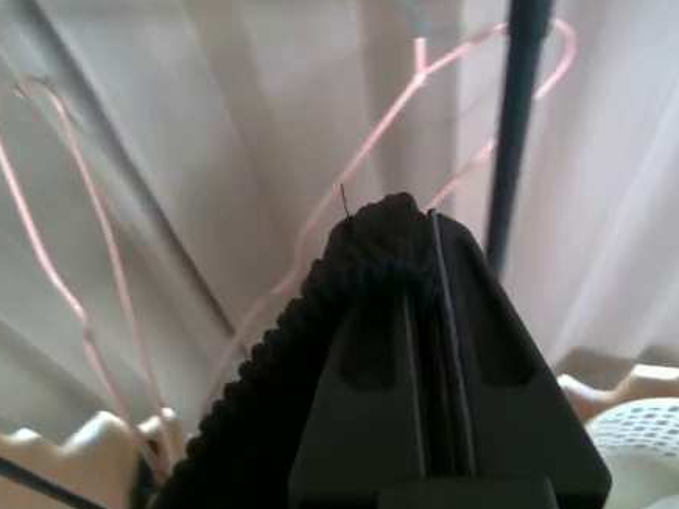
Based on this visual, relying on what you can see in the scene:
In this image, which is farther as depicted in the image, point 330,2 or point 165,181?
point 165,181

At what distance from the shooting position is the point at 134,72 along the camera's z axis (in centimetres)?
57.8

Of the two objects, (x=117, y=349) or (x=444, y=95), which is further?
(x=117, y=349)

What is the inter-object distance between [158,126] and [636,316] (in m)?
0.94

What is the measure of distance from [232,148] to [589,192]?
0.51 m

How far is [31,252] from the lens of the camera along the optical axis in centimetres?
79.9

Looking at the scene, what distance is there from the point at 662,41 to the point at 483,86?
0.661 ft

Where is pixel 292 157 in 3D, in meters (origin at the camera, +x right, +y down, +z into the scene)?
(-0.062, -0.129, 0.684)

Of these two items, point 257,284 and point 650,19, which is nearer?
point 650,19

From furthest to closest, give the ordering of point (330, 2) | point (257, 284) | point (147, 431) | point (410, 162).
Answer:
point (147, 431) → point (257, 284) → point (410, 162) → point (330, 2)

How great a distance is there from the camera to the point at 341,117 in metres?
0.63

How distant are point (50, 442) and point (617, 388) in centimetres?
147.8

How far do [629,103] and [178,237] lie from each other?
0.66 metres

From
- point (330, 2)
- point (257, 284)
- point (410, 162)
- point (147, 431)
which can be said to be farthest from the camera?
point (147, 431)

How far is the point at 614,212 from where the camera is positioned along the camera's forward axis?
0.77 meters

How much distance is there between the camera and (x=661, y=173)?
2.275ft

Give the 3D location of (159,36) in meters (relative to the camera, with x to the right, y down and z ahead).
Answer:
(-0.188, -0.230, 0.546)

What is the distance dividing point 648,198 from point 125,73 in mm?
736

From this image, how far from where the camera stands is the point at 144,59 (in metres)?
0.57

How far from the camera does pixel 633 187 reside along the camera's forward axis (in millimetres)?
723

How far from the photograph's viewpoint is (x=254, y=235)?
2.635ft

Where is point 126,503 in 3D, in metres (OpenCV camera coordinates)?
(-0.516, 0.609, 1.268)

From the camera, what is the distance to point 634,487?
109.3cm
